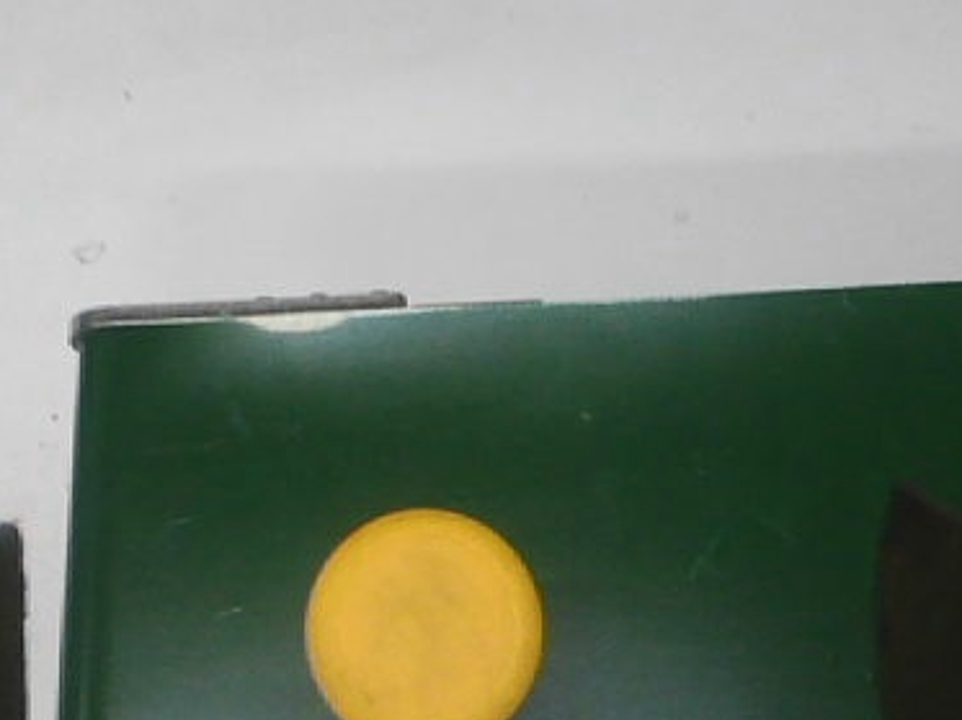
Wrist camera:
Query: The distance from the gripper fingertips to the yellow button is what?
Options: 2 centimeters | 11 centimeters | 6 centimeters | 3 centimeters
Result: 11 centimeters
